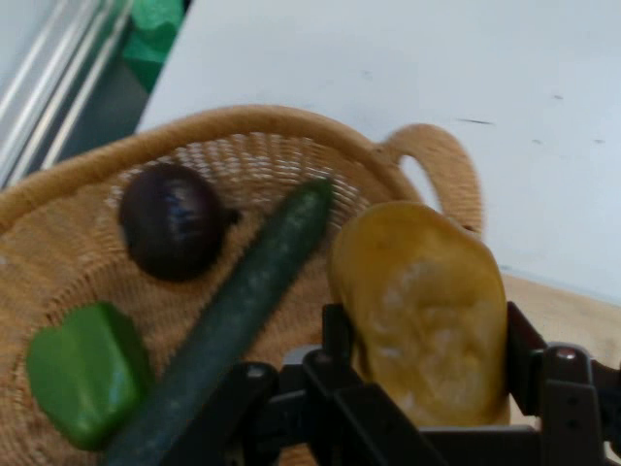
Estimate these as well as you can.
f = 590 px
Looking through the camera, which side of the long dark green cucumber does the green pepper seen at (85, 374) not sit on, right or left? right
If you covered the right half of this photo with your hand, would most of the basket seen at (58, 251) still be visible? yes
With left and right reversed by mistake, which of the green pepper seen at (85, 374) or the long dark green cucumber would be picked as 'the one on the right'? the green pepper
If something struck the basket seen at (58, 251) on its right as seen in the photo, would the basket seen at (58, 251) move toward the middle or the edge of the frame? the edge
